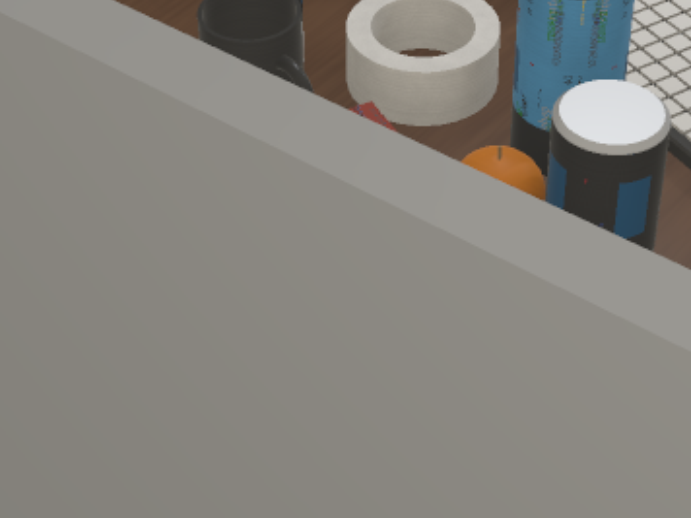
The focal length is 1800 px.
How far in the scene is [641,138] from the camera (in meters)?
1.104

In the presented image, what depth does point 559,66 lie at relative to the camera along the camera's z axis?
1183mm

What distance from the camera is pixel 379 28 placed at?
4.355ft

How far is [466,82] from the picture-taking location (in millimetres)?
1276

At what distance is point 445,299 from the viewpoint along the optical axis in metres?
0.384

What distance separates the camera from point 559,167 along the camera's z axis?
113.2 cm

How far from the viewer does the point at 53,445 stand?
54.6 centimetres

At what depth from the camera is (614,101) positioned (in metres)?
1.132
